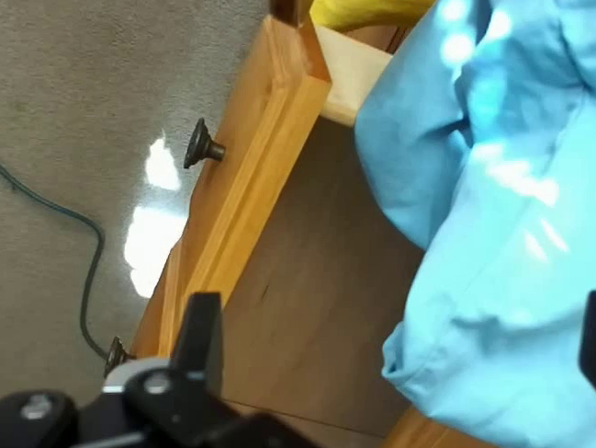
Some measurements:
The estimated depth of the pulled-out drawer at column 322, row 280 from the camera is 520 millimetres.
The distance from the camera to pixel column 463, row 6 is 286 millimetres.
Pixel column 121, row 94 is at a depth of 1061 millimetres.
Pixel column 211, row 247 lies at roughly 360 millimetres from the camera.
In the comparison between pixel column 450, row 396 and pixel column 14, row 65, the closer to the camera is pixel column 450, row 396.
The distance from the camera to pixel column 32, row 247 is 1217 millimetres.
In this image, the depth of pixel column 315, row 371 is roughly 582 millimetres.
